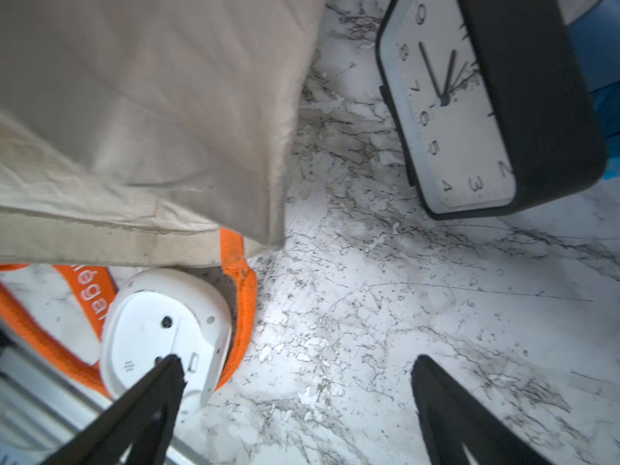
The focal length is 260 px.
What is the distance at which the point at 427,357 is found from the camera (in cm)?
9.3

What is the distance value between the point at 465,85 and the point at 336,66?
128mm

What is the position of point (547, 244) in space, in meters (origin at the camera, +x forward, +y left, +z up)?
(0.226, -0.200, -0.009)

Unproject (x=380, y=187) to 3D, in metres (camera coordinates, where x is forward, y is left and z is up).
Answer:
(0.231, -0.061, 0.037)

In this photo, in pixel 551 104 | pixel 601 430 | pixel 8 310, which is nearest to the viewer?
pixel 551 104

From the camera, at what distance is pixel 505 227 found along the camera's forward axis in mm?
227

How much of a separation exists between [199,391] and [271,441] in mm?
92

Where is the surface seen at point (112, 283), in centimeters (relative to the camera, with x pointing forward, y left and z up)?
(23.6, 18.4, -4.4)

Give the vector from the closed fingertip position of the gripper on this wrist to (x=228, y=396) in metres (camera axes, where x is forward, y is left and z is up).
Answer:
(0.139, 0.072, -0.089)

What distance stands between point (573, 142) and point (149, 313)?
0.897 feet

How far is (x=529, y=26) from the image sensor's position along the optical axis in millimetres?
126

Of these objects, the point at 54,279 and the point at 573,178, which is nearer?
the point at 573,178

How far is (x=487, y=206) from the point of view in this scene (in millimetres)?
153

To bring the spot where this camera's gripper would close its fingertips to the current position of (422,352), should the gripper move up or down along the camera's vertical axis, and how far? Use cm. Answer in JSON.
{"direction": "down", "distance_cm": 4.7}

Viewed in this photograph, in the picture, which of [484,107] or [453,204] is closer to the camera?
[484,107]

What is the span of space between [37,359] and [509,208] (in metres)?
0.399

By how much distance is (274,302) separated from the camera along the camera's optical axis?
234 millimetres

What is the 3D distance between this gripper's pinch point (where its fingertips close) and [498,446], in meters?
0.057

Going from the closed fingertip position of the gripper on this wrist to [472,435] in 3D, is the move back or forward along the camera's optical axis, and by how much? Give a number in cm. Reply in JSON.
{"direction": "back", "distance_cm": 2.9}

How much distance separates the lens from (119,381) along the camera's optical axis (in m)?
0.198

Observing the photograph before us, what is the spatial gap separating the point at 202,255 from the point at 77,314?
0.138m

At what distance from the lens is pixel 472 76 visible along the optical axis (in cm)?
13.5

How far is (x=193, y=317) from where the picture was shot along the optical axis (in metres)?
0.188

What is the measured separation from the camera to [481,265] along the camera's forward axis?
228 mm

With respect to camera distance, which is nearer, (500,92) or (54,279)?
(500,92)

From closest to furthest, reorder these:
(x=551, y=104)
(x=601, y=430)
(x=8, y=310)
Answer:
(x=551, y=104) → (x=8, y=310) → (x=601, y=430)

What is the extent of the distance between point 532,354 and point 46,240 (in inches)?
14.97
